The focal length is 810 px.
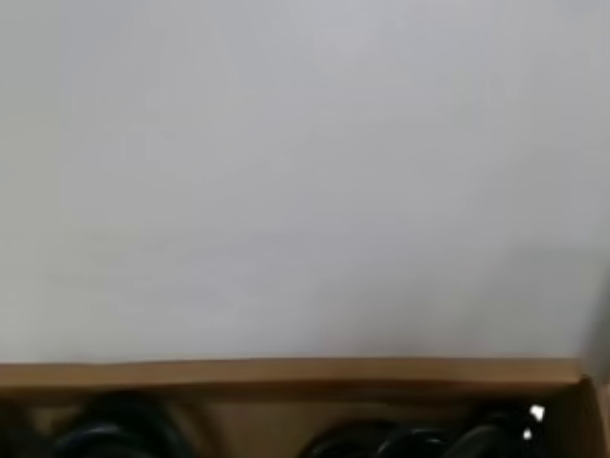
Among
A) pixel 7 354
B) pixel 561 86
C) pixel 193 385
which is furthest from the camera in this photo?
pixel 561 86

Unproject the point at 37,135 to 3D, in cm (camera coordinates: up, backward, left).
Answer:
(3.2, -28.9, 9.4)

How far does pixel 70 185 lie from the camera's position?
28.5cm

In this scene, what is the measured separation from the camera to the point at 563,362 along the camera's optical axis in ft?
0.754

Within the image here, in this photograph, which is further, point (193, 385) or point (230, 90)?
point (230, 90)

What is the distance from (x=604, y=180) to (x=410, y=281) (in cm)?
8.4

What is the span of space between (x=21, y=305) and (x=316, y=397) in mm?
106

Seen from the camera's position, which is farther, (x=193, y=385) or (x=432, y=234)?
(x=432, y=234)

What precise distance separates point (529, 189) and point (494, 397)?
8.8 centimetres

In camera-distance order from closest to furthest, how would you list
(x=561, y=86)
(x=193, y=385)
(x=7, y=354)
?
(x=193, y=385)
(x=7, y=354)
(x=561, y=86)

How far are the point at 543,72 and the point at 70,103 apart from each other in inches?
6.89

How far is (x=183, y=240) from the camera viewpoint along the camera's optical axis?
0.283 meters

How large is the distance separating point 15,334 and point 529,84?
0.207 meters

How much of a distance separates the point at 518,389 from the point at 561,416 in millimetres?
20

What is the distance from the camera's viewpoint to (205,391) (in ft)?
0.791

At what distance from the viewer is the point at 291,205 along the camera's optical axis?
0.289m

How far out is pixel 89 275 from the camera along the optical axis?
27.7 cm

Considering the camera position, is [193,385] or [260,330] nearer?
[193,385]

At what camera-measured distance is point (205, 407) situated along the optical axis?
25.6 cm

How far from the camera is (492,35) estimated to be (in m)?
0.313

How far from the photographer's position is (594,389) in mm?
230

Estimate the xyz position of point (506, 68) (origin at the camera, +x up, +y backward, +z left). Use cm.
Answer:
(6.0, -31.0, -7.6)

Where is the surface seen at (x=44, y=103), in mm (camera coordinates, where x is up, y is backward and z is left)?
(44, -292, 93)
